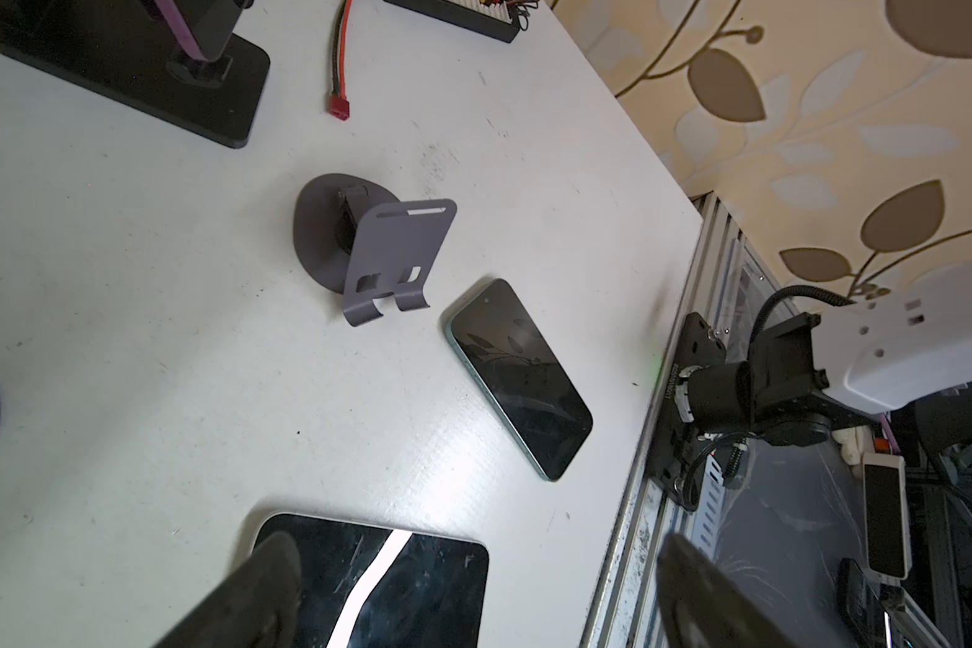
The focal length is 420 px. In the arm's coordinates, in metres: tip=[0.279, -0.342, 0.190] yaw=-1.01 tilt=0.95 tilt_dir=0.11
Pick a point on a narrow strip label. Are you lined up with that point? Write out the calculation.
Narrow strip label: at (684, 403)
Spot straight below the gripper: (316, 518)
Offset right in the picture ~ 0.335 m
Offset up in the picture ~ 0.085 m
Picture right, in the arm's axes = (cos(yaw), sin(yaw)) = (cos(-1.01), sin(-1.01)) = (0.532, -0.847)
Picture up, in the arm's axes = (-sin(yaw), cos(yaw)) = (0.847, 0.532)
Move = offset right * picture right + offset up * picture up = 0.335 * (0.532, -0.847) + 0.085 * (0.847, 0.532) = (0.250, -0.239) m
Target = tip + move = (0.279, -0.342) + (0.250, -0.239) = (0.529, -0.581) m
Distance to move = sqrt(0.250**2 + (-0.239)**2) = 0.346 m
Lined up (within 0.02 m)? 0.346 >= 0.02, so no
